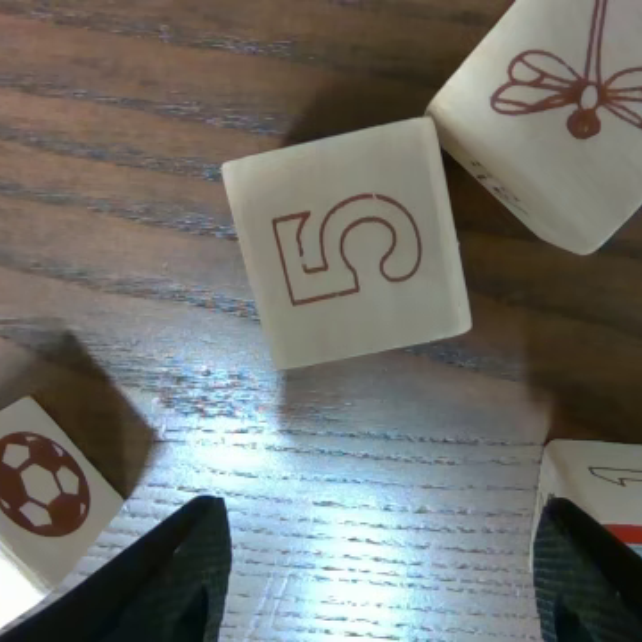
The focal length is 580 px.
I need to move sideways to line up with the dragonfly cube located at 641,487, and the move is 47 mm right.
I need to move sideways to line up with the block located at 339,198, and the move is 4 mm left.
The distance between the lens and the block located at 339,198 is 77 mm.
Depth-wise, along the approach, the dragonfly cube located at 641,487 lies in front of the fingers by 7 mm.
